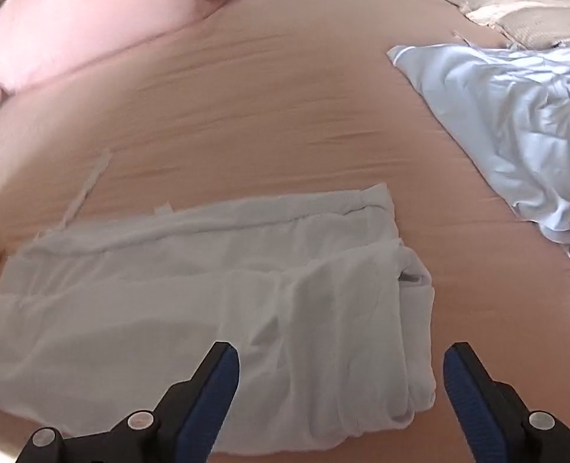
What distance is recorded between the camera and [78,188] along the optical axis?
1.282 feet

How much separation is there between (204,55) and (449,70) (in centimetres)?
43.7

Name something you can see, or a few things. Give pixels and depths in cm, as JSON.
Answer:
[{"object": "pink pillow", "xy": [109, 1], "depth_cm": 70.6}]

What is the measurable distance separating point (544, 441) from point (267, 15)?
86.3 cm

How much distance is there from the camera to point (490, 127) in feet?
0.891

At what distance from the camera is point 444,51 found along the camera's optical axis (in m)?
0.378

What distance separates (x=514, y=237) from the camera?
20.8cm

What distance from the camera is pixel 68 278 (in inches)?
10.83

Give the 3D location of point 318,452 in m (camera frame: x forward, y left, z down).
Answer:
(0.156, -0.013, 0.109)

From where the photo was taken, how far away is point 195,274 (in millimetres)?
243

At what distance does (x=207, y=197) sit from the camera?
0.312 metres

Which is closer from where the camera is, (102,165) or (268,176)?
(268,176)

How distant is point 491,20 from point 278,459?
2.438 ft

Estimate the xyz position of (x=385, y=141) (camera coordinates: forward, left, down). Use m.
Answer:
(0.312, -0.089, -0.082)

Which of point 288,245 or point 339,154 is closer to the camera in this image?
point 288,245

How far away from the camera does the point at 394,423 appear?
0.448 ft

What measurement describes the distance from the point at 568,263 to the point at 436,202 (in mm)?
106

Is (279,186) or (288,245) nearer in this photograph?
(288,245)
